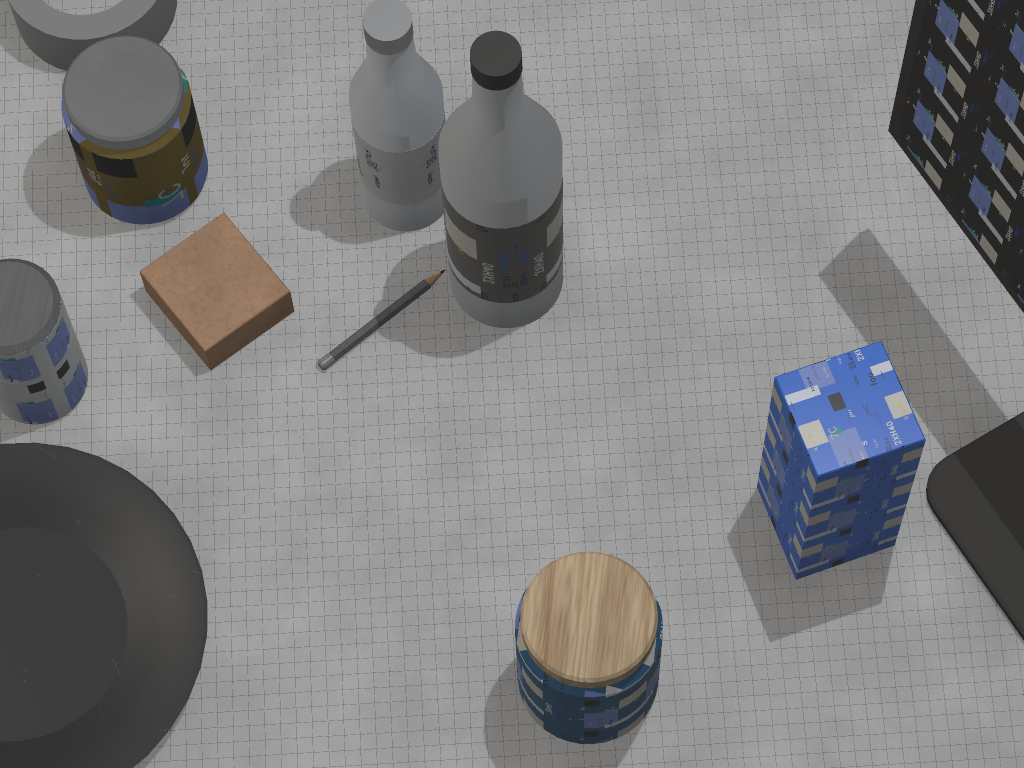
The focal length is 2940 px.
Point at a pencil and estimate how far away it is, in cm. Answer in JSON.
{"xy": [378, 321], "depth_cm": 194.6}
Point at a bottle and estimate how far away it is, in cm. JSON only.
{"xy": [502, 193], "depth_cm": 177.4}
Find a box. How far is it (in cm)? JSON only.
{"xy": [838, 459], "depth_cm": 171.3}
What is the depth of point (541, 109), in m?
1.781
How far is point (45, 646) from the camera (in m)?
1.865
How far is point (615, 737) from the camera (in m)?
1.829
